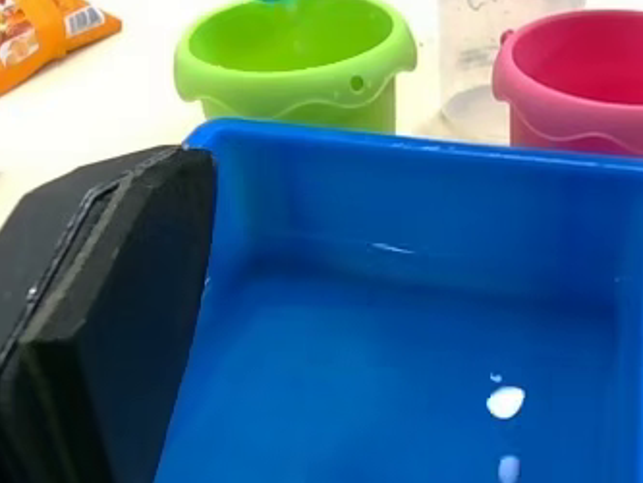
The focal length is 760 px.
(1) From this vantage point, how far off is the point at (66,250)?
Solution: about 69mm
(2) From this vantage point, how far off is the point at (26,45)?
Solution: about 610mm
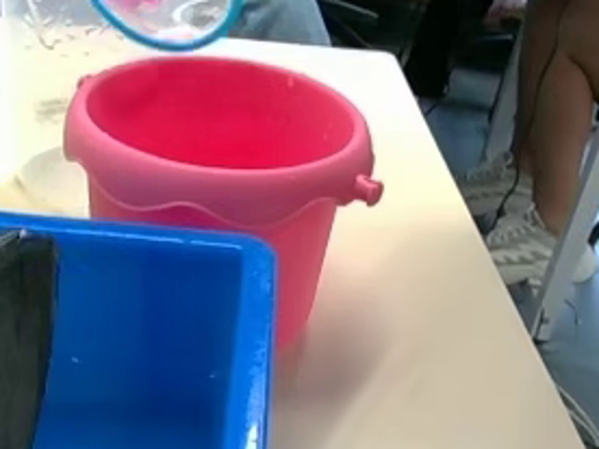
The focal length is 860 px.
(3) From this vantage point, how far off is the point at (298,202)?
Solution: about 315mm
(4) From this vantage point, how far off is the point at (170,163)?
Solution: about 301mm
